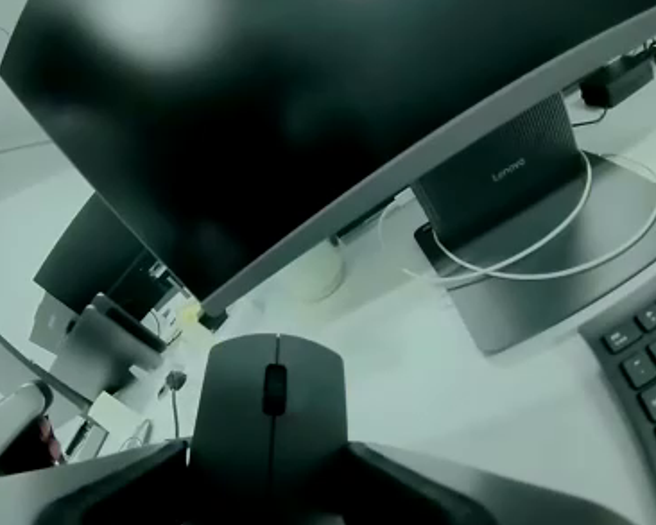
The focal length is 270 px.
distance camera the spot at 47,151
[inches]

Roughly 81.3 inches.

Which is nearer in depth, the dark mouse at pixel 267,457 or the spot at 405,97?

The dark mouse at pixel 267,457.

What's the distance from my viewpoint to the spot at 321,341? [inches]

Roughly 11.4 inches.

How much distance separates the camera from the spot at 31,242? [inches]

Roughly 58.3 inches.

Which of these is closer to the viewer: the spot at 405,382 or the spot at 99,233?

The spot at 405,382.

